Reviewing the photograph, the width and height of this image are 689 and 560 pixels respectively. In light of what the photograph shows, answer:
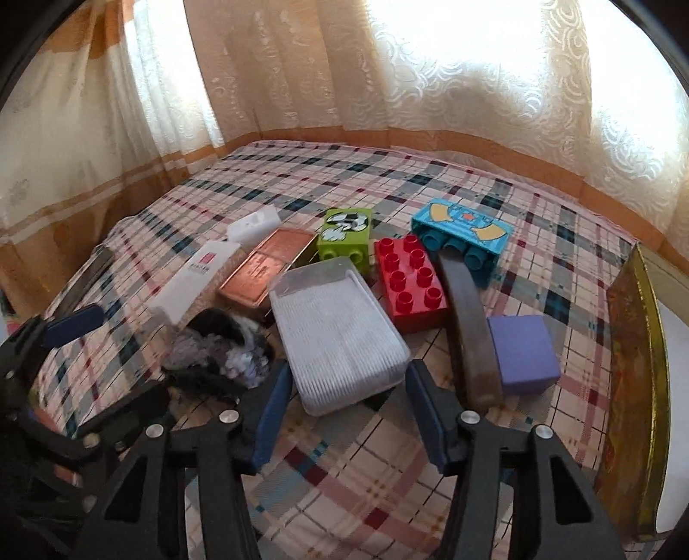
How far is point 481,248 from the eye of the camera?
148 mm

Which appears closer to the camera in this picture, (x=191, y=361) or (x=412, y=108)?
(x=191, y=361)

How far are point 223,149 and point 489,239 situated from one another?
63.0 cm

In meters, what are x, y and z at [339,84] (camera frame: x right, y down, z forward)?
(-0.013, -0.313, 0.298)

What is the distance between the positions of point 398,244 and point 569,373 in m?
0.139

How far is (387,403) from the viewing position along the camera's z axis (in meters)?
0.123

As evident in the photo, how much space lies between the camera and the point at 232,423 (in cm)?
7.2

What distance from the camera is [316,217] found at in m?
0.237

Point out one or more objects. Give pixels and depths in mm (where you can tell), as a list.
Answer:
- clear plastic box (338, 330)
- bed (388, 190): 259 mm

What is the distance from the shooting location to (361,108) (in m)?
0.315

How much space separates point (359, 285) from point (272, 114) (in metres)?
0.470

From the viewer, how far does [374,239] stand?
0.206 meters

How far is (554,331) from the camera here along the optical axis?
13.0 cm

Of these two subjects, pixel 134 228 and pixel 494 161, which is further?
pixel 134 228

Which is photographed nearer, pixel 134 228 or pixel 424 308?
pixel 424 308

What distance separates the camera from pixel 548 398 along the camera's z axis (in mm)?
105

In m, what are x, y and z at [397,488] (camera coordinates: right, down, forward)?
(0.022, 0.085, 0.094)

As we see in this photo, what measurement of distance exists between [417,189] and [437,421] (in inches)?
9.37
